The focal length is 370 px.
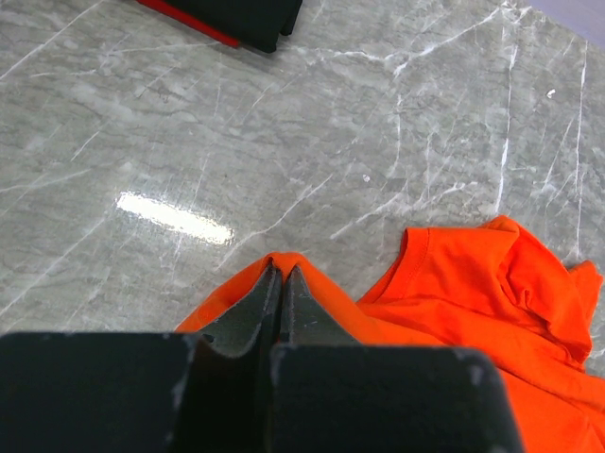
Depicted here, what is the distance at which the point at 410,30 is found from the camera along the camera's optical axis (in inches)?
14.69

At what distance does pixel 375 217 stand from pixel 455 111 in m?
0.15

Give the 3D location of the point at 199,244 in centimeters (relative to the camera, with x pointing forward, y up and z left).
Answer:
(30.1, -1.3, 8.2)

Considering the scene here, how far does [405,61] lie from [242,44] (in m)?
0.16

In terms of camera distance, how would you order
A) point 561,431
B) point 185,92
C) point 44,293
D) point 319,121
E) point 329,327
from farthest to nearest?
point 561,431 > point 319,121 > point 185,92 > point 44,293 > point 329,327

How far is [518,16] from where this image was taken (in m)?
0.41

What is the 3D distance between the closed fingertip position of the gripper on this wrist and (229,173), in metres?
0.18

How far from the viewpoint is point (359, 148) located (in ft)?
1.14

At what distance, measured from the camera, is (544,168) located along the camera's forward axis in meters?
0.40

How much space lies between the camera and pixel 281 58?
334mm

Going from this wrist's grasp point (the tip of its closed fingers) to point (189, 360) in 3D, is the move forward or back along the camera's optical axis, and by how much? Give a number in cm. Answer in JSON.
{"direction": "back", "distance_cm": 11.3}

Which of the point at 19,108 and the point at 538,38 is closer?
the point at 19,108

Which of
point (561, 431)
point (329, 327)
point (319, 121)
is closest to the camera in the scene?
point (329, 327)

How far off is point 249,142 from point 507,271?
0.28m

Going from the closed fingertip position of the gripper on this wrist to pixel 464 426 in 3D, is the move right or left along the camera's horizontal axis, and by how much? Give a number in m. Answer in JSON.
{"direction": "right", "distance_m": 0.019}

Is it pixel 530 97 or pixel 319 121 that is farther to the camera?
pixel 530 97

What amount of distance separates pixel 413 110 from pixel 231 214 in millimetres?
207

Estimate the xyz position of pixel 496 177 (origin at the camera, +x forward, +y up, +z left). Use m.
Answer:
(0.383, 0.053, -0.204)

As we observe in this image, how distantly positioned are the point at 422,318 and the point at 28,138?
1.149ft

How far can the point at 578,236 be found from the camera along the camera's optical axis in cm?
40.4

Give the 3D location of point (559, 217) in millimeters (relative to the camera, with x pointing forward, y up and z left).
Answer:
(399, 12, -282)

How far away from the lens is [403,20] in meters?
0.37

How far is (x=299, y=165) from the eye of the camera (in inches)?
12.96

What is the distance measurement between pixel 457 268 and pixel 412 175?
9.7 centimetres

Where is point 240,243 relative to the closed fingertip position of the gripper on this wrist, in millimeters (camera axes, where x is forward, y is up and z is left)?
(160, 5, 45)

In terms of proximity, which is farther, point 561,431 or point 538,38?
point 538,38

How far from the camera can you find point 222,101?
12.48 inches
